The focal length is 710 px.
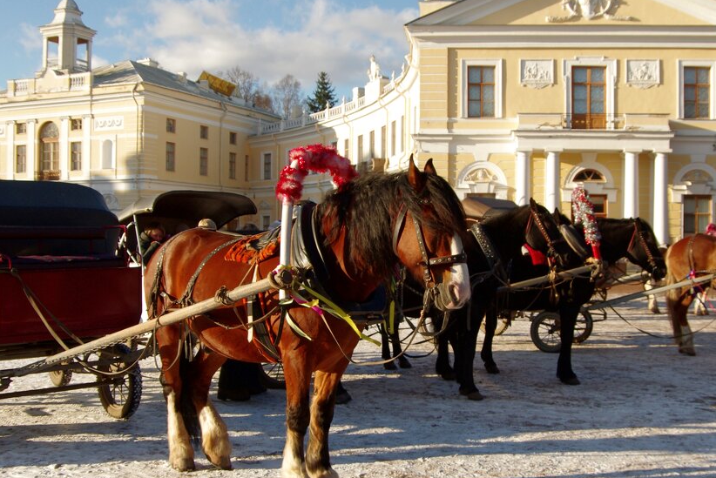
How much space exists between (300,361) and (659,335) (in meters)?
9.94

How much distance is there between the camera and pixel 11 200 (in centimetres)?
681

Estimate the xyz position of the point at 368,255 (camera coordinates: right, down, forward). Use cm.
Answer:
(6, 10, 415)

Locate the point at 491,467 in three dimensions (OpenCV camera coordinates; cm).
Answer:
(96, 163, 509)

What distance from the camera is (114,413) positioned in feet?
21.4

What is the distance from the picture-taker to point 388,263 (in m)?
4.15

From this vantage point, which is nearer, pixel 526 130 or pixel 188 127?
pixel 526 130

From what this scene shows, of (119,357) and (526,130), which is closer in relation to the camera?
(119,357)

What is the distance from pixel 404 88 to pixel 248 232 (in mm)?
26474

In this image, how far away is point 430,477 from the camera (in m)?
4.85

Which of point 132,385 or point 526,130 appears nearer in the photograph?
point 132,385

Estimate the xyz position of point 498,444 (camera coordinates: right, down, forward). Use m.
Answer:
(1.13, 1.64, 5.69)

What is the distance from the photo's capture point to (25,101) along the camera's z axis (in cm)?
4474

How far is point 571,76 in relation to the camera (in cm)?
2671

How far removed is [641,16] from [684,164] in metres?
5.86

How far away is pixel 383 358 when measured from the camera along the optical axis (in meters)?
9.74

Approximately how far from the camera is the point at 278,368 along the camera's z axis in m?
6.94

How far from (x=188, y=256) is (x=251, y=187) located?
43.8 metres

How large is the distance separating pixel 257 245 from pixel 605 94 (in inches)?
975

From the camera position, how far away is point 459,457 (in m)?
5.33

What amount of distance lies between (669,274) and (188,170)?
121 ft

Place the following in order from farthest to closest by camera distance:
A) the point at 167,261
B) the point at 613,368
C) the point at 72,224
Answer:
the point at 613,368 > the point at 72,224 > the point at 167,261

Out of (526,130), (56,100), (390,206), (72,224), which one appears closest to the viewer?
(390,206)
